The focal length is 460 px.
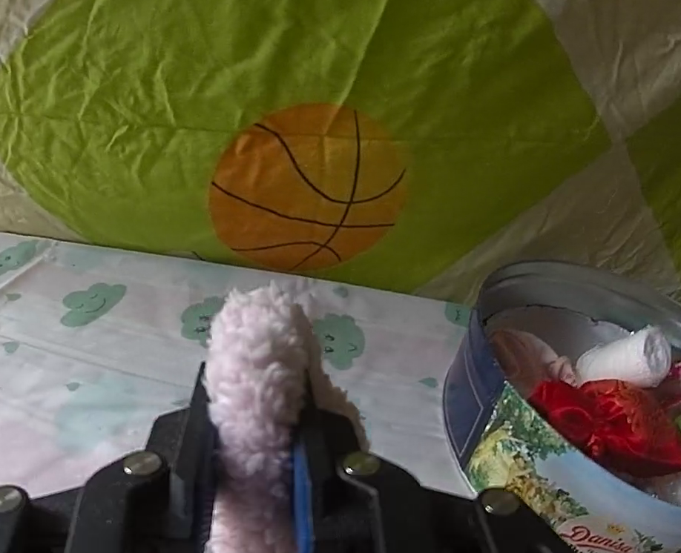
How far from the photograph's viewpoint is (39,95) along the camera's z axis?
280mm

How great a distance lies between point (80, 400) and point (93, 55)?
0.803 ft

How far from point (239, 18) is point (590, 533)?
354 millimetres

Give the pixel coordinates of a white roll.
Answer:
[622,353]

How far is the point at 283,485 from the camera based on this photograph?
90 millimetres

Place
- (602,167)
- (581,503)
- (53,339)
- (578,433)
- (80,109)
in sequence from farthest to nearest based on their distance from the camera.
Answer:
(602,167) > (80,109) > (53,339) > (578,433) > (581,503)

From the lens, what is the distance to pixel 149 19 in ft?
0.848

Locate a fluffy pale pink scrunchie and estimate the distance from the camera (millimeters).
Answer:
[259,424], 89 millimeters

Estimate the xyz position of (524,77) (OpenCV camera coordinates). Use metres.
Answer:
(0.138, -0.138, 0.286)

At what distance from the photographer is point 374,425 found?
0.845ft

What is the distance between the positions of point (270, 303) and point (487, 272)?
12.45 inches

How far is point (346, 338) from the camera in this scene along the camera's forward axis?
33.3cm

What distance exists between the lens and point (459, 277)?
39.7cm

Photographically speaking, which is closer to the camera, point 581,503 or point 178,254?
point 581,503

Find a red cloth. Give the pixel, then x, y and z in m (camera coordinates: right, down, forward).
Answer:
(600, 416), at (0.131, 0.068, 0.190)

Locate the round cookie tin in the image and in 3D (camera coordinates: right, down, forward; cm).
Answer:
(563, 505), at (10.6, 10.2, 16.9)

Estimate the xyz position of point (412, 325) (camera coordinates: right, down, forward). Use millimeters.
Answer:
(58, 39, 362)

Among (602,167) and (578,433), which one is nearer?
(578,433)

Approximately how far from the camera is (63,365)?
24.3cm

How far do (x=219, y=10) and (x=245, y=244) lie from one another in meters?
0.188

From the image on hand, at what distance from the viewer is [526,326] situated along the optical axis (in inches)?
14.03
